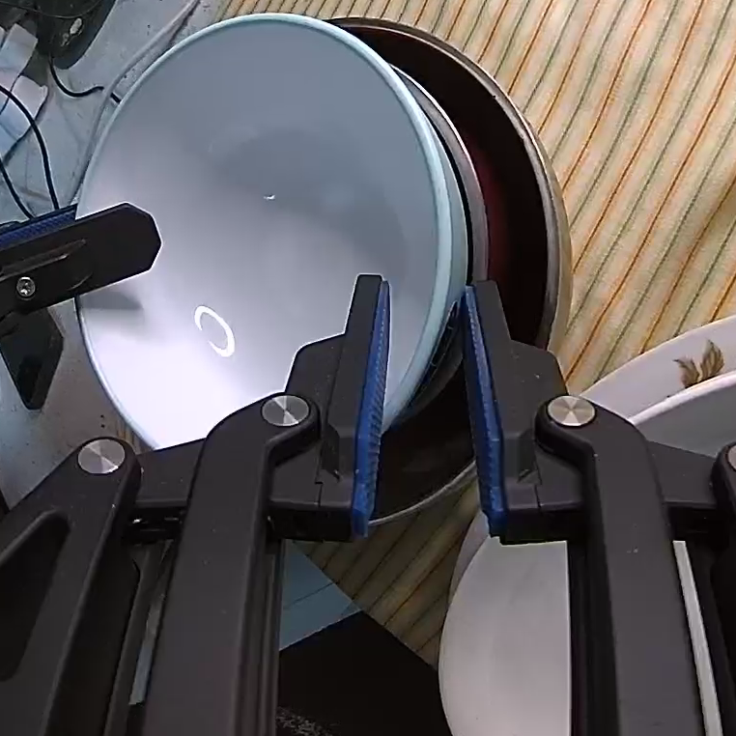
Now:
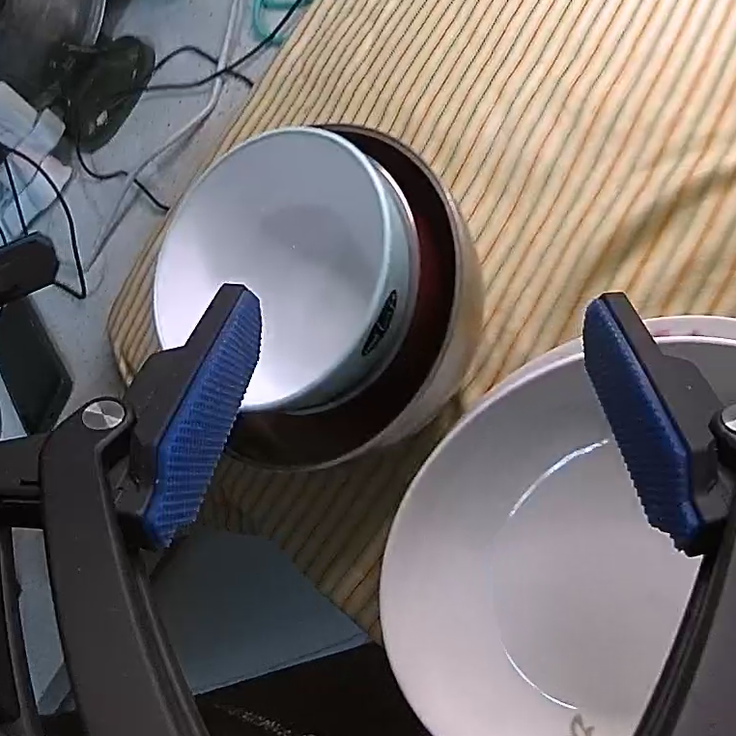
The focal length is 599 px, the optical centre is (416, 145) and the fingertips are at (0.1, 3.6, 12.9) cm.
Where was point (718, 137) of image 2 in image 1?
out of view
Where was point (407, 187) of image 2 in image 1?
[447, 103]
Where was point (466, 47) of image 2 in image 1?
out of view
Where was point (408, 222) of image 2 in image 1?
[454, 147]
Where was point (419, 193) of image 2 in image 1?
[465, 107]
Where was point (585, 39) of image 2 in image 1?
out of view
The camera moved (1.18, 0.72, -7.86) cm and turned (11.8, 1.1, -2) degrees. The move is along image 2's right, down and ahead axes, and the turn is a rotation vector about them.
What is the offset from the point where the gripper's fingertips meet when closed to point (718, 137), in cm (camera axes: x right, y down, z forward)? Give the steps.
Match in image 1: out of view, so can't triangulate
Depth ≈ 24.1 cm
Right of the camera ≈ 13.3 cm
Down from the camera ≈ -0.4 cm
From the fingertips = (right, down, depth) - fingertips = (13.3, -0.4, 24.1) - (0.1, 3.6, 12.9) = (13.2, -4.0, 11.2) cm
Between the fingers? no
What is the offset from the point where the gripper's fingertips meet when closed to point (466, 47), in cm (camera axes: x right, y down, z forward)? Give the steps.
Match in image 1: out of view, so can't triangulate
Depth ≈ 33.2 cm
Right of the camera = (x - centre x) * depth / focal length = (466 - 416) * 33.2 / 599 = 2.8 cm
Down from the camera = (y - centre y) * depth / focal length = (47 - 145) * 33.2 / 599 = -5.4 cm
From the fingertips = (right, down, depth) - fingertips = (2.8, -5.4, 33.2) - (0.1, 3.6, 12.9) = (2.7, -9.0, 20.3) cm
Between the fingers? no
